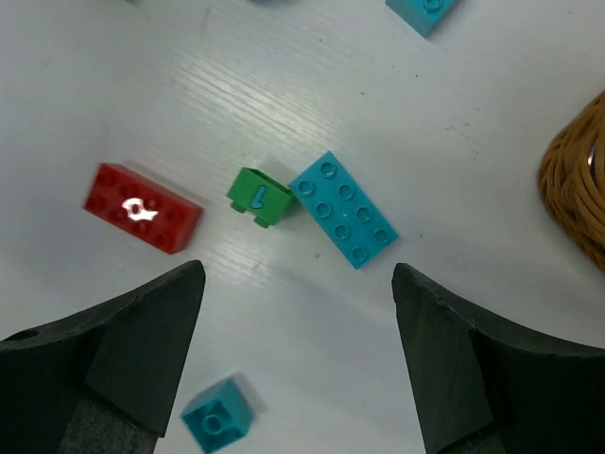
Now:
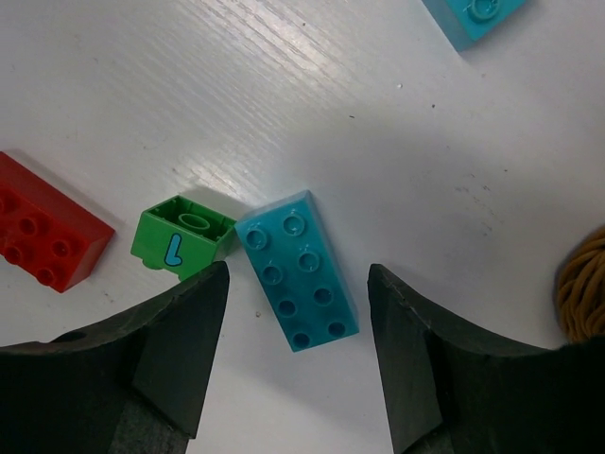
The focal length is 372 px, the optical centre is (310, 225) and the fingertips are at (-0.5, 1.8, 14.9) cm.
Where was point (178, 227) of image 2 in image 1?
[264, 180]
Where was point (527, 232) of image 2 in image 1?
[504, 149]
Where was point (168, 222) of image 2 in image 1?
[258, 176]
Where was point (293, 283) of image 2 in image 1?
[342, 210]
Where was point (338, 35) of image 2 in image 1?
[344, 42]
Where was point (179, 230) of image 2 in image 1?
[265, 182]
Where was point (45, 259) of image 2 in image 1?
[161, 226]
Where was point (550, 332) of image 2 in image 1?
[543, 222]
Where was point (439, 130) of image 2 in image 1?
[424, 91]
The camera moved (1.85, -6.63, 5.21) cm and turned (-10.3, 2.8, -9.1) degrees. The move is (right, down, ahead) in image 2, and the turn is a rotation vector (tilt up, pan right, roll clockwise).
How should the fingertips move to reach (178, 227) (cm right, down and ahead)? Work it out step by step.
Match in image 1: (264, 180)
Lens distortion: small
With the camera's turn undone = (264, 180) rotated by (10.3, -2.8, 9.1) degrees = (257, 101)
Shift in y = 101 - 227 = -126 px
Pixels from centre = 101 - 225 = -124 px
Depth = (focal length * move down - pixels from centre * move ahead) / shift = (372 * (-6.63) - (-124) * 5.21) / (-126) = (-2466.36 - (-646.04)) / (-126) = -1820.32 / (-126) = 14.4 cm
Right of the camera = (x - centre x) * depth / focal length = (178 - 310) * 14.4 / 372 = -5.1 cm
Down from the camera = (y - centre y) * depth / focal length = (227 - 225) * 14.4 / 372 = 0.1 cm
From the fingertips = (right, down, depth) - fingertips = (-5.1, 0.1, 14.4) - (-0.5, 1.8, 14.9) = (-4.6, -1.7, -0.5) cm
Between the fingers? maybe
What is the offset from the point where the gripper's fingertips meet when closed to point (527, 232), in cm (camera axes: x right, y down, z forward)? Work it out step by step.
Match in image 1: (504, 149)
Lens distortion: small
With the camera's turn undone = (504, 149) rotated by (10.3, -2.8, 9.1) degrees = (505, 111)
Shift in y = 111 - 232 = -121 px
Pixels from centre = 111 - 225 = -114 px
Depth = (focal length * move down - pixels from centre * move ahead) / shift = (372 * (-6.63) - (-114) * 5.21) / (-121) = (-2466.36 - (-593.94)) / (-121) = -1872.42 / (-121) = 15.5 cm
Right of the camera = (x - centre x) * depth / focal length = (527 - 310) * 15.5 / 372 = 9.0 cm
Down from the camera = (y - centre y) * depth / focal length = (232 - 225) * 15.5 / 372 = 0.3 cm
From the fingertips = (right, down, depth) - fingertips = (9.0, 0.3, 15.5) - (-0.5, 1.8, 14.9) = (9.5, -1.5, 0.6) cm
Between the fingers? no
